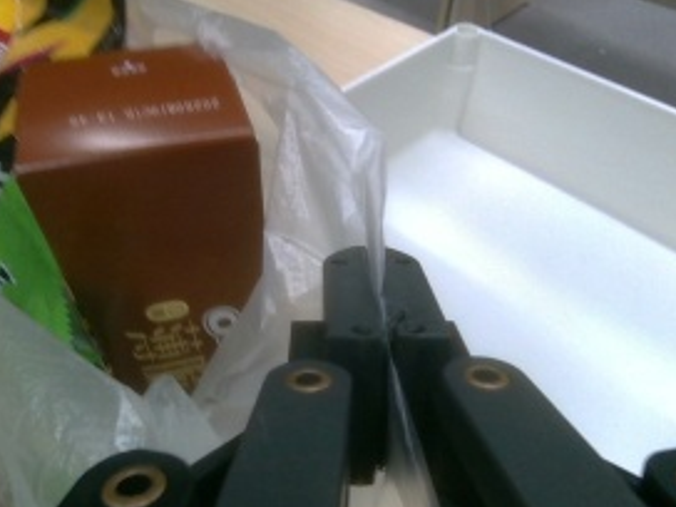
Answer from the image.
| the spot at [473, 167] camera depth | 41 centimeters |
| the spot at [473, 167] to the spot at [480, 301] straight line | 13 centimeters |
| further back: the spot at [615, 3] or the spot at [505, 132] | The spot at [615, 3] |
| camera-to-spot at [249, 175] distance | 13 centimeters |
| farther from camera (the spot at [634, 18] vs the spot at [480, 301]) | The spot at [634, 18] |
| the spot at [130, 379] z distance from camera | 17 centimeters |
